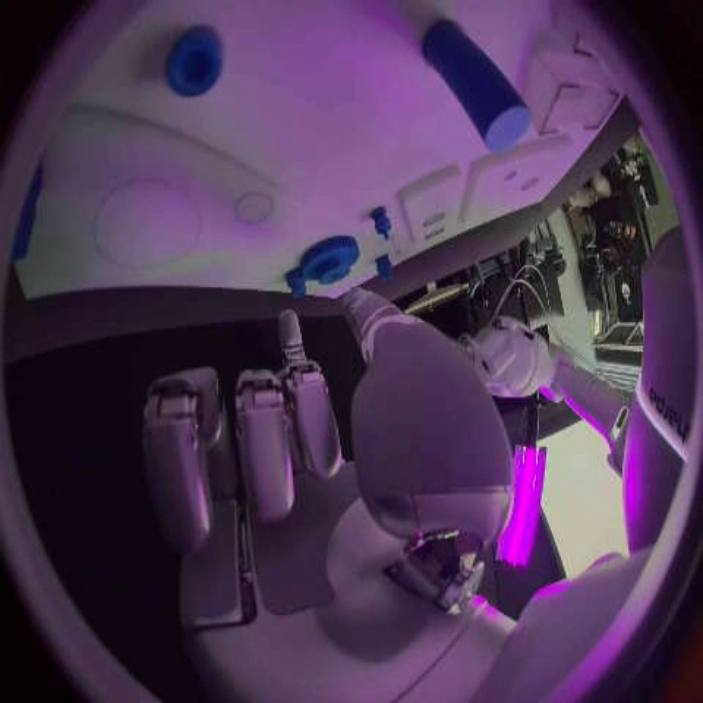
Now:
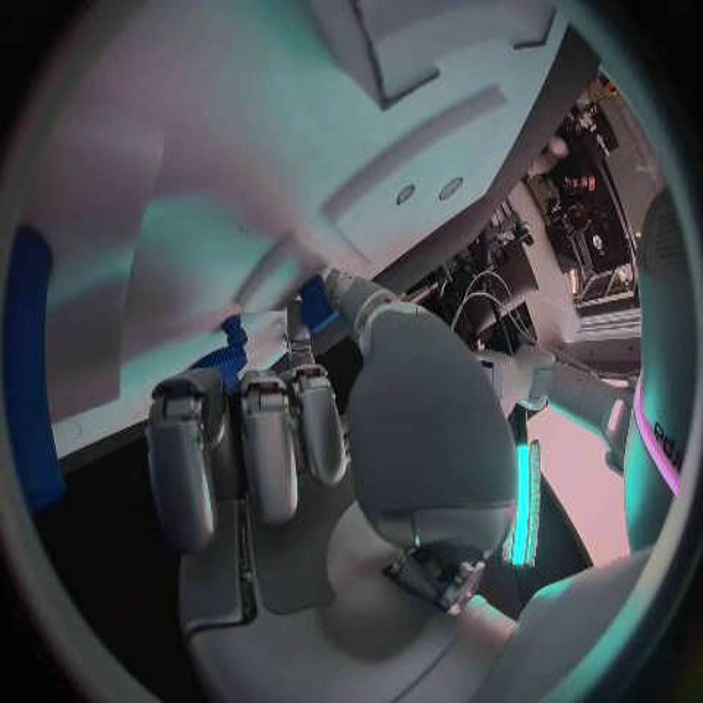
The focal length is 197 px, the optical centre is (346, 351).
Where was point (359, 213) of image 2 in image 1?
[485, 174]
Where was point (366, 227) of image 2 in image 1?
[480, 186]
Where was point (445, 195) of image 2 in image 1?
[521, 188]
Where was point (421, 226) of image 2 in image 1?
[498, 205]
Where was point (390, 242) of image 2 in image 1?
[479, 207]
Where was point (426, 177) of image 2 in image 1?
[519, 170]
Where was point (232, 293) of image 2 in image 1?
[401, 184]
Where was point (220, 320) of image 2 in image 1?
[376, 202]
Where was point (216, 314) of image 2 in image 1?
[381, 194]
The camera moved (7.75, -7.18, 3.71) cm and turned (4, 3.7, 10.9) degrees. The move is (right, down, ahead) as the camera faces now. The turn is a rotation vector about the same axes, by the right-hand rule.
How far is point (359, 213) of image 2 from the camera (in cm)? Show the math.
Same point in image 1: (485, 174)
Lens distortion: too large to triangulate
Estimated depth ≈ 9.2 cm
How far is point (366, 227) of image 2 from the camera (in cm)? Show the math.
Same point in image 1: (480, 186)
Lens distortion: too large to triangulate
Estimated depth ≈ 11.0 cm
